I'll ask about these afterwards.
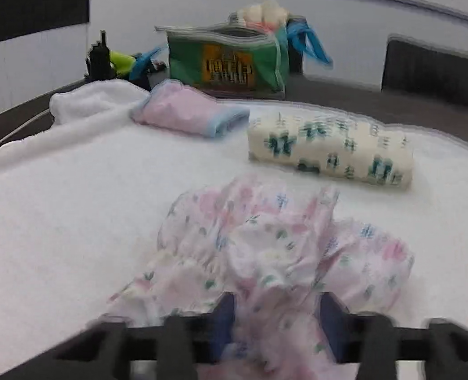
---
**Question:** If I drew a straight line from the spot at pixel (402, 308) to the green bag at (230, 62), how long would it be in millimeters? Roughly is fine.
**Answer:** I get 620 mm.

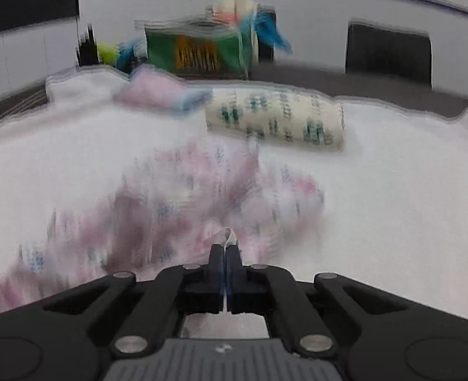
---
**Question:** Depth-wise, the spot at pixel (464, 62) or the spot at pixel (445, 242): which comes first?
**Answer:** It looks like the spot at pixel (445, 242) is nearer.

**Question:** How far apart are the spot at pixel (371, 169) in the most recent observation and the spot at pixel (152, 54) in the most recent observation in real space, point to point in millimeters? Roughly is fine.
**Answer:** It's about 659 mm.

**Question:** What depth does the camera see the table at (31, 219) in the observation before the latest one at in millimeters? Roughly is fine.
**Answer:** 297 mm, roughly.

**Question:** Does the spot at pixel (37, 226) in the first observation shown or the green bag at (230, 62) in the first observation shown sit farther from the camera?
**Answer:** The green bag at (230, 62) in the first observation shown, by depth.

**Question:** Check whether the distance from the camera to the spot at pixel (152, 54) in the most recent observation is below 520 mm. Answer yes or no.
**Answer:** no

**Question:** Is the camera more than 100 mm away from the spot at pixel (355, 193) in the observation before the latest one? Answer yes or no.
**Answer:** yes

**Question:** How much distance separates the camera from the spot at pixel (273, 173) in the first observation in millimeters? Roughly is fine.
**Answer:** That's 379 mm.

